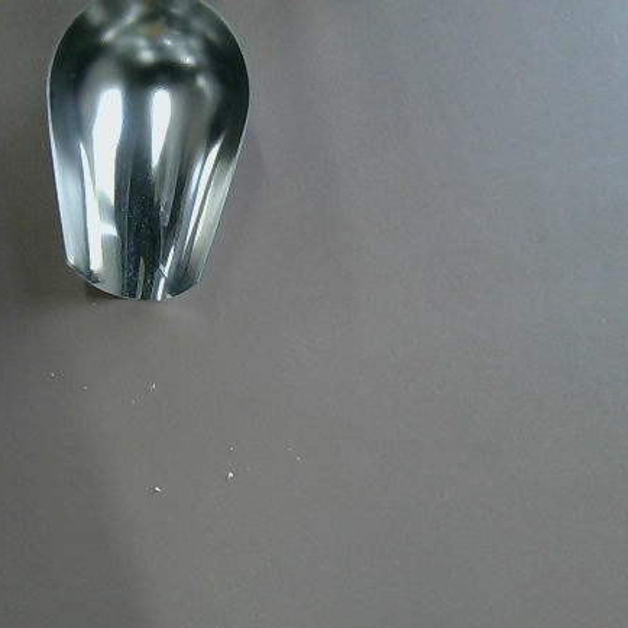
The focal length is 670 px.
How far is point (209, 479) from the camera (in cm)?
35.9
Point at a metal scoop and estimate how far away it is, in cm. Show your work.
Location: (148, 93)
Opposite edges: (52, 150), (238, 150)
Size in pixels = 238 - 52 = 186 px
True size: about 9.0 cm
Depth = focal length * true size / size in pixels = 670 * 9.0 / 186 = 32.4 cm
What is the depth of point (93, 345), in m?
0.357
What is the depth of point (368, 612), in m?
0.363
